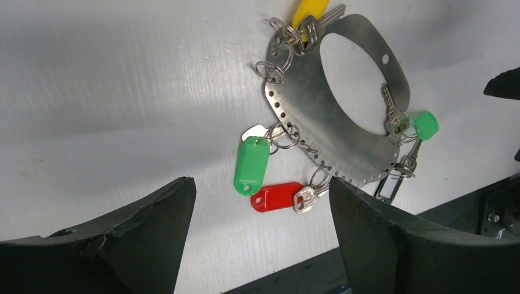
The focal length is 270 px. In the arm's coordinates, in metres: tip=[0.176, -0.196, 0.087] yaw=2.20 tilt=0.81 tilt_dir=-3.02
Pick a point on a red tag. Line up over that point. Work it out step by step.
Red tag: at (273, 198)
Going straight down, the gripper lands at: (226, 160)
Error right in the picture ≈ 0.039 m
Error up in the picture ≈ -0.035 m
Picture right, in the arm's axes = (cos(yaw), sin(yaw)) = (cos(2.20), sin(2.20)) = (-0.589, 0.808)
Picture up, in the arm's axes = (-sin(yaw), cos(yaw)) = (-0.808, -0.589)
Move = error right · picture right + error up · picture up = 0.039 · (-0.589, 0.808) + (-0.035) · (-0.808, -0.589) = (0.005, 0.052) m
Target = tip + move = (0.176, -0.196) + (0.005, 0.052) = (0.181, -0.144) m
Distance to move = √(0.005² + 0.052²) = 0.052 m
Lined up already (within 0.02 m)? 0.052 ≥ 0.02, so no
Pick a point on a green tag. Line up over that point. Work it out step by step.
Green tag: at (255, 150)
Going straight down, the gripper lands at: (226, 160)
Error right in the picture ≈ 0.020 m
Error up in the picture ≈ 0.007 m
Picture right, in the arm's axes = (cos(yaw), sin(yaw)) = (cos(2.20), sin(2.20)) = (-0.589, 0.808)
Picture up, in the arm's axes = (-sin(yaw), cos(yaw)) = (-0.808, -0.589)
Move = error right · picture right + error up · picture up = 0.020 · (-0.589, 0.808) + 0.007 · (-0.808, -0.589) = (-0.017, 0.012) m
Target = tip + move = (0.176, -0.196) + (-0.017, 0.012) = (0.159, -0.184) m
Distance to move = √((-0.017)² + 0.012²) = 0.021 m
Lined up already (within 0.02 m)? 0.021 ≥ 0.02, so no
